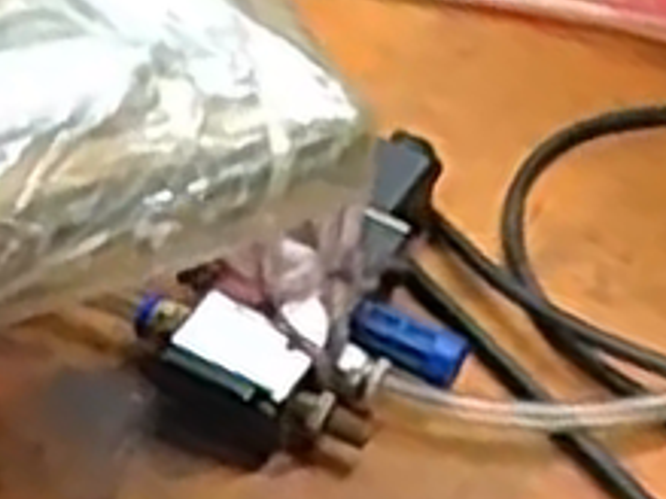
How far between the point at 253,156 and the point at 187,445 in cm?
13.7

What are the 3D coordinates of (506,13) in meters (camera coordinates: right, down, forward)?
(0.061, -0.083, 0.672)

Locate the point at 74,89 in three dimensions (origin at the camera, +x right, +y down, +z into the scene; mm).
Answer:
(-50, -31, 370)

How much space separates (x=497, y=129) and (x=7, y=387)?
0.198m

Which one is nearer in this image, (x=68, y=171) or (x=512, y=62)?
(x=68, y=171)

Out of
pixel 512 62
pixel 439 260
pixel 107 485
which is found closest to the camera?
pixel 107 485

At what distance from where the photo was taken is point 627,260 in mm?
577

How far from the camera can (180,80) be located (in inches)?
15.05

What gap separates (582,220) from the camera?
1.932ft

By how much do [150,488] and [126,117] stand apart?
145 mm

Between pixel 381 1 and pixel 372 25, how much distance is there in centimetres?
1.2

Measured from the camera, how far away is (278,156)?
386mm

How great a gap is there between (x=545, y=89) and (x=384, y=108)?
0.061 m

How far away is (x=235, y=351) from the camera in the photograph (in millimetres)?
492

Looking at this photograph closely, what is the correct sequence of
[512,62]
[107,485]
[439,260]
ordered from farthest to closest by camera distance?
[512,62]
[439,260]
[107,485]

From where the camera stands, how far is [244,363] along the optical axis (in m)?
0.490

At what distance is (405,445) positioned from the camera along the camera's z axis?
505 millimetres

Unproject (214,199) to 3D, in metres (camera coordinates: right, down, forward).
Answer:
(-0.024, -0.010, 0.383)

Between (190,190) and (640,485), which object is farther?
(640,485)

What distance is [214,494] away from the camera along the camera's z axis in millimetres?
488

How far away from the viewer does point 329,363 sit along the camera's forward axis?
50.0 centimetres

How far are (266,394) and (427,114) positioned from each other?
169mm
